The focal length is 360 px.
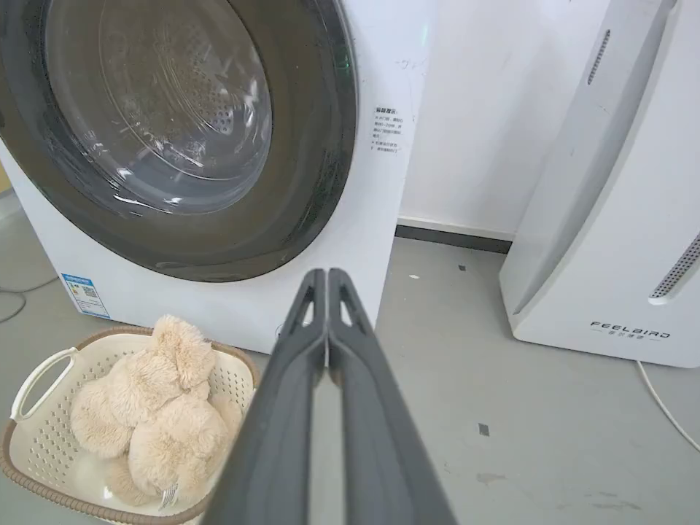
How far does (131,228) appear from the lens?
0.492 meters

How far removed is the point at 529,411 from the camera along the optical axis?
673 mm

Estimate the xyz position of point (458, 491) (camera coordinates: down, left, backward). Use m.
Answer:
(0.348, -0.164, -0.553)

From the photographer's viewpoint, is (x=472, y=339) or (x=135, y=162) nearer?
(x=135, y=162)

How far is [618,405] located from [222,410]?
0.718 meters

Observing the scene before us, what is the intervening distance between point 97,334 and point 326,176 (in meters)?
0.437

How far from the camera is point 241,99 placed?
0.422 metres

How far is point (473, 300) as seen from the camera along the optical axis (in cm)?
89.6

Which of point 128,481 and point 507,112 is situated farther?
point 507,112

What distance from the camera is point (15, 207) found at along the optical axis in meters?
1.040

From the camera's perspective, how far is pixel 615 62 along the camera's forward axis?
526 millimetres

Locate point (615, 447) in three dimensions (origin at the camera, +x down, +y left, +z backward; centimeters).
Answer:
(31.5, -45.2, -63.1)

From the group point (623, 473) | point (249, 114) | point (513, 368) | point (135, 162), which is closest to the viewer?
point (249, 114)

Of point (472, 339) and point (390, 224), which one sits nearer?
point (390, 224)

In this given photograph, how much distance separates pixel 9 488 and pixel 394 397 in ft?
2.375

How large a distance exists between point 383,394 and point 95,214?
0.566 m

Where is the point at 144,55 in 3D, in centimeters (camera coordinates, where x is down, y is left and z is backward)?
(-25.3, 25.1, -40.8)

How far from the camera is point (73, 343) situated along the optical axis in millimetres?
681

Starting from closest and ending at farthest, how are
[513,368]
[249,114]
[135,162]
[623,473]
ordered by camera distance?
[249,114]
[135,162]
[623,473]
[513,368]

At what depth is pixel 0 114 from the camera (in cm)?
40.9

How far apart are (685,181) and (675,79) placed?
0.147 m

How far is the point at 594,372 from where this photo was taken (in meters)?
0.750

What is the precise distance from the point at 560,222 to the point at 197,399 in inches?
26.26
